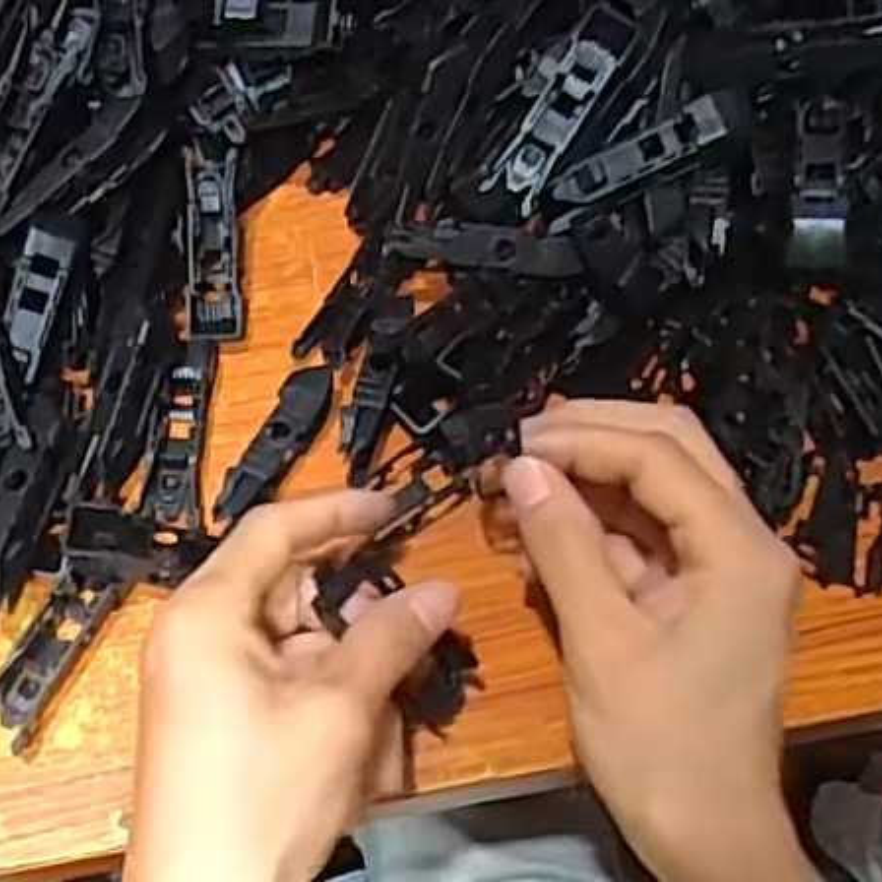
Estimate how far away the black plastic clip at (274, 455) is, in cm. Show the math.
Edge pixels: (329, 365), (228, 527)
Actual span ≈ 6.1 cm
Span in the image = √((329 - 228)² + (527 - 365)²) = 191 px
Focal length ≈ 1110 px
Distance from the camera = focal length × actual span / span in the image = 1110 × 6.1 / 191 = 35.5 cm
